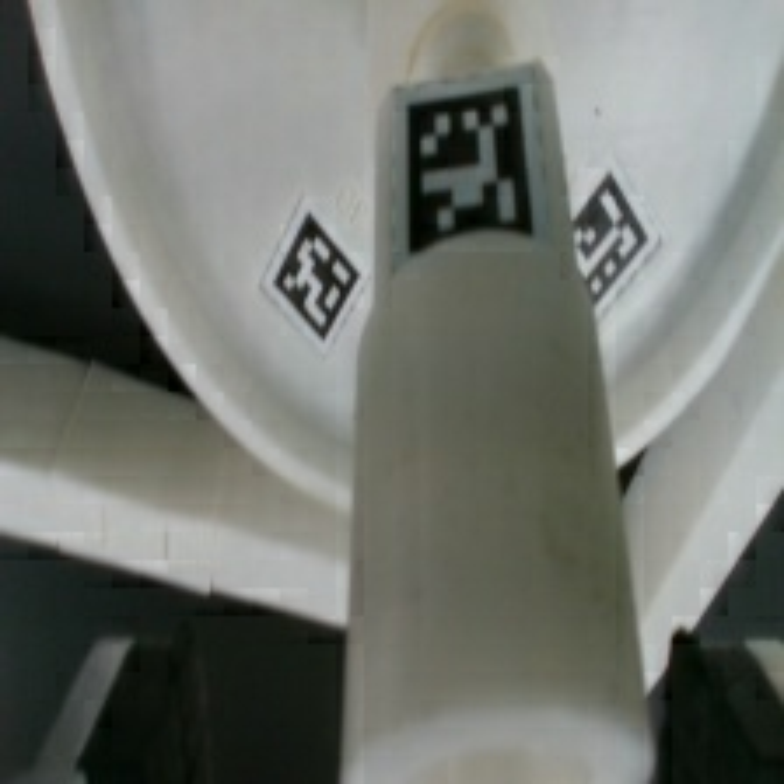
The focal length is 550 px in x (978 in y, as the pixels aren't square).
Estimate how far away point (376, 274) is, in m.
0.094
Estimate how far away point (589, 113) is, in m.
0.152
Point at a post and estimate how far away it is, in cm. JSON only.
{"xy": [491, 456], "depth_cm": 7.1}
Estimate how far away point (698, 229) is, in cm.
16.5
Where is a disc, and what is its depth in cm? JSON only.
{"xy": [211, 176], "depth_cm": 15.9}
